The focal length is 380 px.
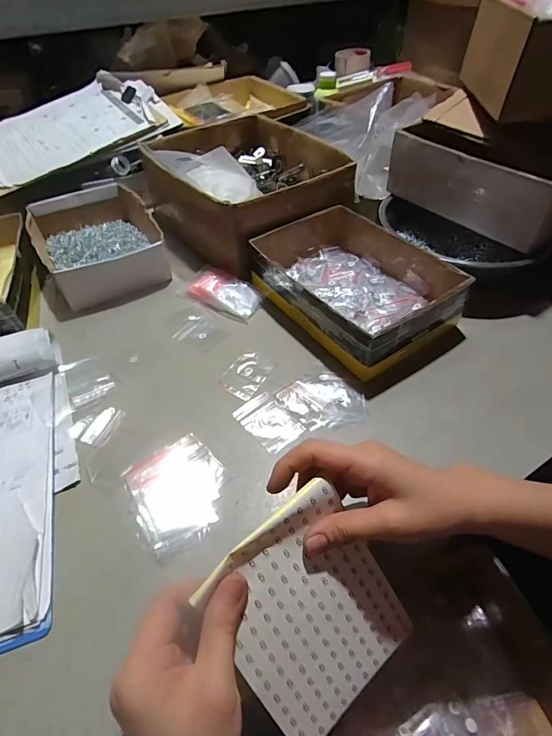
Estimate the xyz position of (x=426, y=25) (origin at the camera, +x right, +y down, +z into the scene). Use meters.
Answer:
(0.396, -0.903, 1.013)

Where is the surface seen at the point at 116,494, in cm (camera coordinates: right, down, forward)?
(-15.2, 12.1, 36.5)

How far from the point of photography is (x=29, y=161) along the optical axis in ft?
2.161

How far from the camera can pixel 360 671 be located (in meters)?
0.297

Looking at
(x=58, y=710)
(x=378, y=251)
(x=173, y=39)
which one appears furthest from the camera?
(x=173, y=39)

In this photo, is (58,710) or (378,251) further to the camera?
(378,251)

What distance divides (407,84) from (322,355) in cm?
86.7

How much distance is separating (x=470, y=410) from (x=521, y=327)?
162 mm

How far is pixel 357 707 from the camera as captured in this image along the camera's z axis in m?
0.357

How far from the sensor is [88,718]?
0.262 m

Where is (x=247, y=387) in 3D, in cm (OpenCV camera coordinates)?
(-3.3, 2.3, 45.6)

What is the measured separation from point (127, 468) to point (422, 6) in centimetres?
131.2

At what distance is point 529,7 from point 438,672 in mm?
777

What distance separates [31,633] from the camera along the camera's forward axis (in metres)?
0.292

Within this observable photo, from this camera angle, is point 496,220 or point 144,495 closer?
point 144,495

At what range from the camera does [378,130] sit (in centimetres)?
67.0

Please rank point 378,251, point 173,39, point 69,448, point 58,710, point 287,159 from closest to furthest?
point 58,710 → point 69,448 → point 378,251 → point 287,159 → point 173,39

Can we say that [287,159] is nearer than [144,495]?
No

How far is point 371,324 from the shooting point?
496 millimetres

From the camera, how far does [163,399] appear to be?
447 millimetres

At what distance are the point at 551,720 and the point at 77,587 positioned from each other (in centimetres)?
46.3

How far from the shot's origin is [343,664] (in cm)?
29.1

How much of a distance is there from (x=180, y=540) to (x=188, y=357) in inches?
8.92
